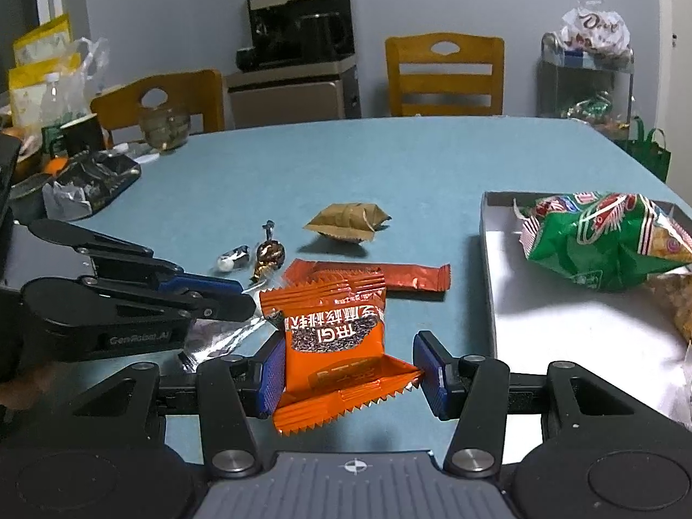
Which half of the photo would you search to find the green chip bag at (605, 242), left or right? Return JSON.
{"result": "right"}
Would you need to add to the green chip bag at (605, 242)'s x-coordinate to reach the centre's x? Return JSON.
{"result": "no"}
